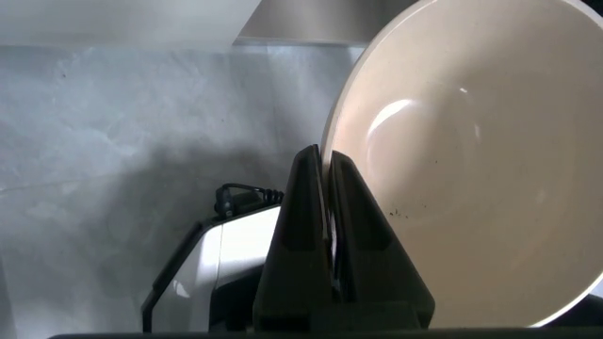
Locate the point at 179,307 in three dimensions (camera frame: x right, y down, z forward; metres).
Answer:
(-0.183, 0.207, 0.469)

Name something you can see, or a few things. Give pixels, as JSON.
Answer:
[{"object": "bowl", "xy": [471, 160]}]

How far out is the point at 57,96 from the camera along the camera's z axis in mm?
562

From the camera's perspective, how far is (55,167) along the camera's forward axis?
22.41 inches

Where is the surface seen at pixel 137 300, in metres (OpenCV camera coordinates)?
(-0.339, 0.270, 0.640)

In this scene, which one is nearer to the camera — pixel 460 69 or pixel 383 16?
pixel 460 69

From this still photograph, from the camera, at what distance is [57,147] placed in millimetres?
569

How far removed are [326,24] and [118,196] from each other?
1.839ft

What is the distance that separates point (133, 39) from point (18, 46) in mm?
252

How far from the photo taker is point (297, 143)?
78.3 centimetres

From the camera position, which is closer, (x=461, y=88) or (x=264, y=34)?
(x=461, y=88)

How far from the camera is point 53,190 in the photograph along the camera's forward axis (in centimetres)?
57.0

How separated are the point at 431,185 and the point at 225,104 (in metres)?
0.602

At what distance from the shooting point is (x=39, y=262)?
56.6 cm

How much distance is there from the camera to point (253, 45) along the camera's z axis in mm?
707

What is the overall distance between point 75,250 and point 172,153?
262mm

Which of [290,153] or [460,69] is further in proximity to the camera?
[290,153]

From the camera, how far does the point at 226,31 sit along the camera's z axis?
483 millimetres
